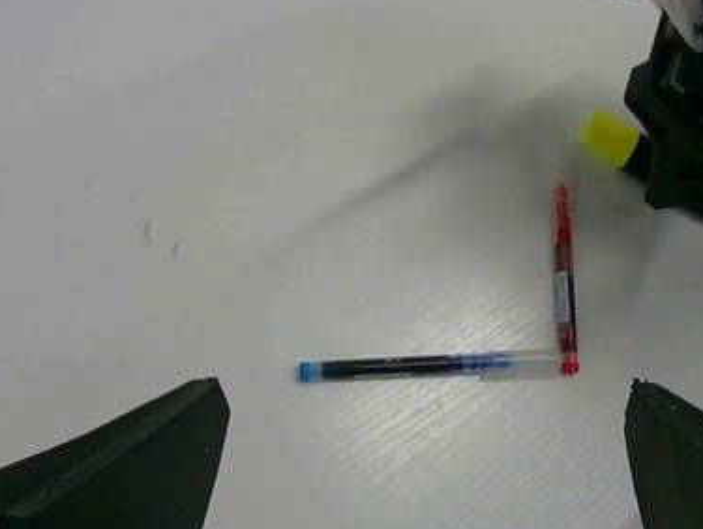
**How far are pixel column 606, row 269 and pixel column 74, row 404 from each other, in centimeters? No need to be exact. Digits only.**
29

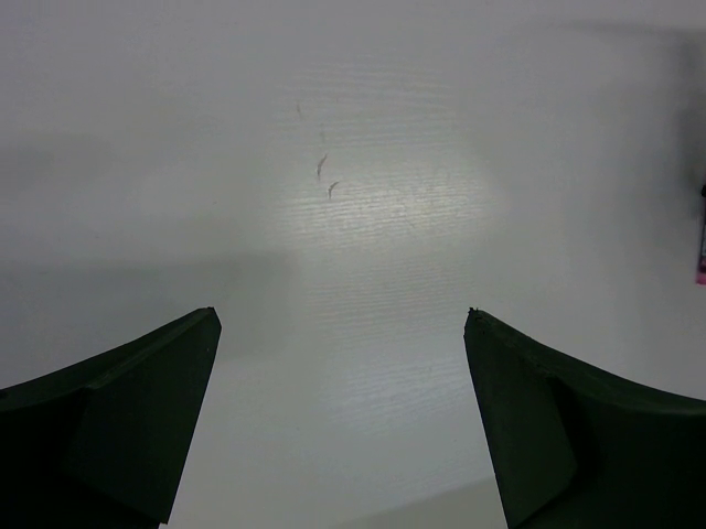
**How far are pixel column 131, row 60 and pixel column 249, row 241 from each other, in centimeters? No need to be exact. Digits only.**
12

